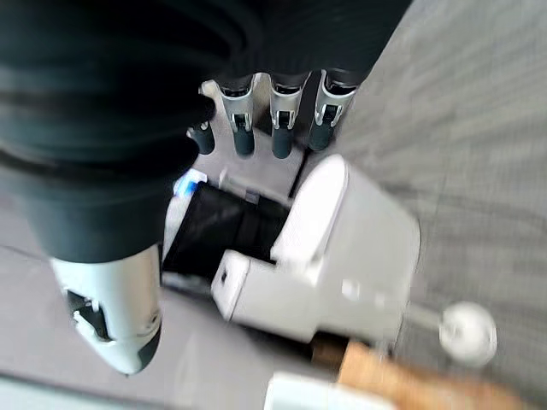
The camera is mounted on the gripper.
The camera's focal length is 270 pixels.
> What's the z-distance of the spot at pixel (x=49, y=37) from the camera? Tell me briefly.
Its depth is about 4.1 centimetres.
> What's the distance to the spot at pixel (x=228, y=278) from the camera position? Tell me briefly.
The camera is 83.0 centimetres from the spot at pixel (x=228, y=278).
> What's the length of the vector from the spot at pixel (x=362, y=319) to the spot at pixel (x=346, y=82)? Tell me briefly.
My estimate is 87.9 centimetres.
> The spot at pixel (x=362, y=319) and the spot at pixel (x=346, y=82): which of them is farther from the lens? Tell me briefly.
Looks like the spot at pixel (x=362, y=319).
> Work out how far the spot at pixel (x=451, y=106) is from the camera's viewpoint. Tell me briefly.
About 111.8 centimetres from the camera.
